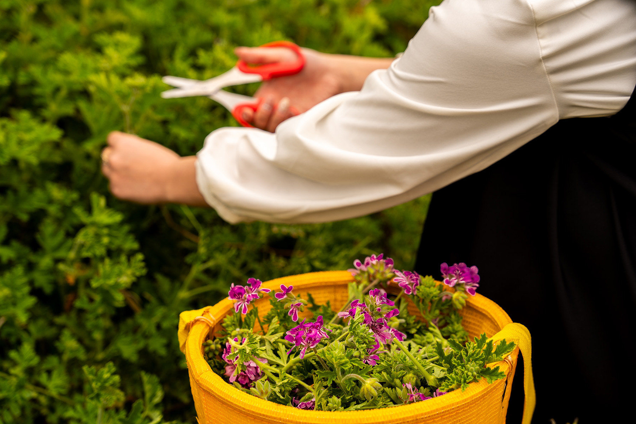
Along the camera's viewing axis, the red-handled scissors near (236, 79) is 1.07 m out.
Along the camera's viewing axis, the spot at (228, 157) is 0.86 m out.
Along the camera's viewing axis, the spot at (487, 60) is 0.74 m out.
